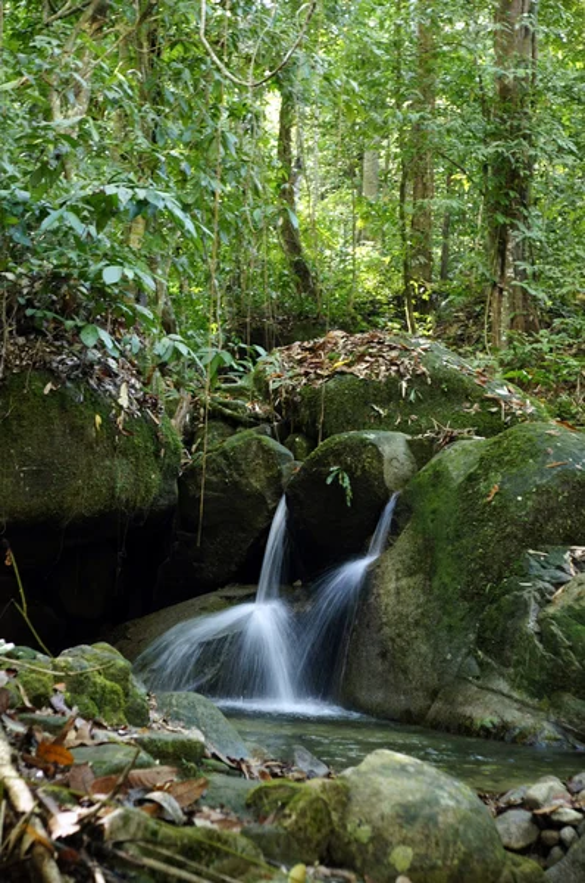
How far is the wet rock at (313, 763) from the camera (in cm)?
431.2
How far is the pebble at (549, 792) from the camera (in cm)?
372.5
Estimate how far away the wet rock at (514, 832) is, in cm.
348.0
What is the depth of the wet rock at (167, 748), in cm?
335.7
